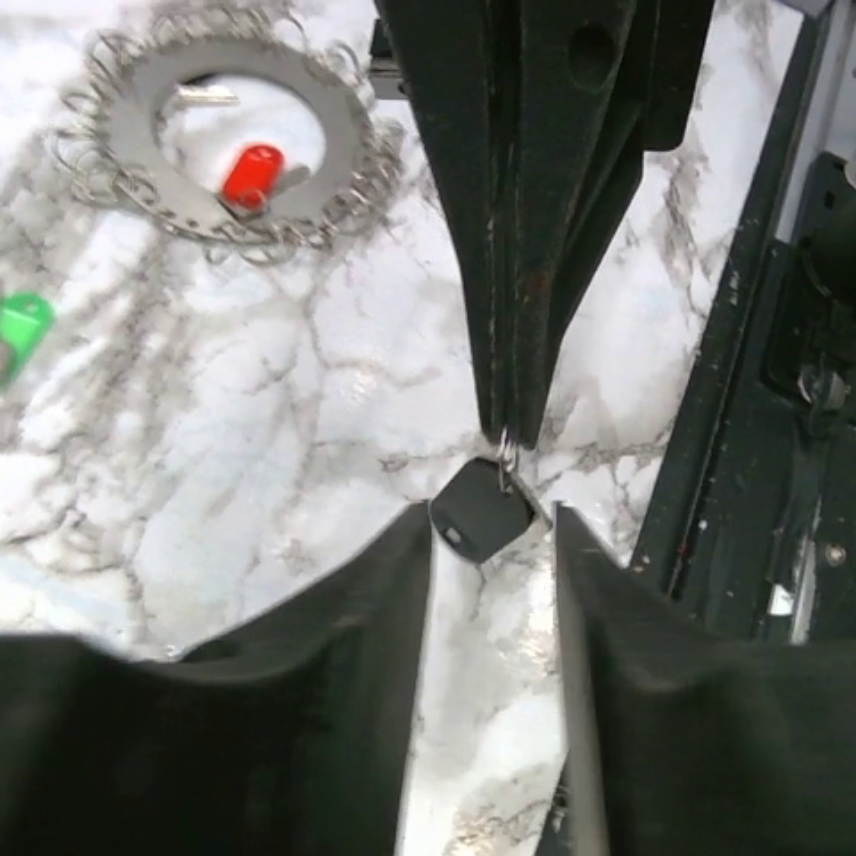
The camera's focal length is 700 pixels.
To make the black key at [482, 510]'s bounding box enclose the red key at [250, 173] as well, do you extend it on the right or left side? -> left
Seen from the camera, in which direction would pushing the green key at [15, 336] sideways never bring it nearer to the black key at [482, 510]: left or right? -> left
Treating the image as a 2D array with row 0 at the bottom, is the black key at [482, 510] in a lower-numbered row than the green key at [15, 336]? -> yes
From the camera's view, a person staring at the green key at [15, 336] hears 'look at the red key at [250, 173]'. Which way do they turn, left or right? -> right
Sweeping upward from the bottom border of the picture, would the black key at [482, 510] be reached after the red key at [250, 173]? -> no
